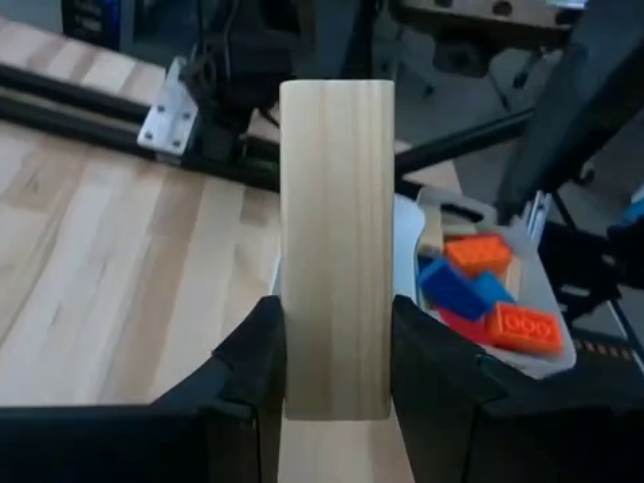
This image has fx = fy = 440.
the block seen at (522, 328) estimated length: 2.8 inches
